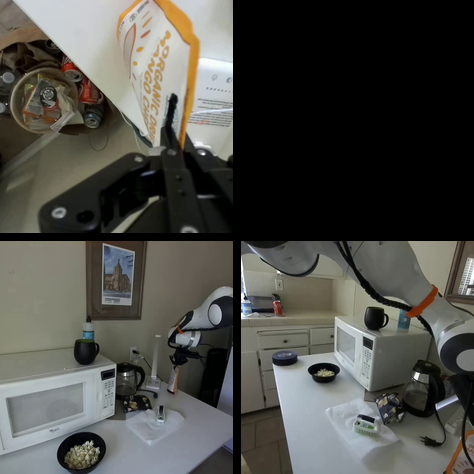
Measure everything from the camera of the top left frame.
[request] Teleop here, how wide is the bin seen at (74, 92) so I can set the jaws? Answer in cm.
[reply] 19.5 centimeters
[request] Tell me the distance between the camera and the bin seen at (74, 92). Answer in cm.
[reply] 73.4 centimeters
